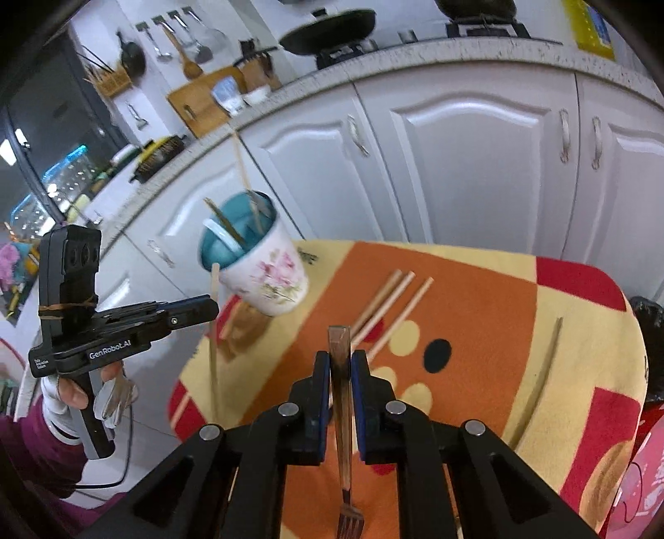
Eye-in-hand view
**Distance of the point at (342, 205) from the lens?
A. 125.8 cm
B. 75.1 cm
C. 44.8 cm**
B

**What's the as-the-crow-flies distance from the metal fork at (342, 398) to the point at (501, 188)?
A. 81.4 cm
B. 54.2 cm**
B

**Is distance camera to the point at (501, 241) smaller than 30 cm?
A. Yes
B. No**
B

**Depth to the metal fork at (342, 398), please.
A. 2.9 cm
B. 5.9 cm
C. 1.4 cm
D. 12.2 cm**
D

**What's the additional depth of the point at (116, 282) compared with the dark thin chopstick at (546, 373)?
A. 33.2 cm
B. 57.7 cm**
A

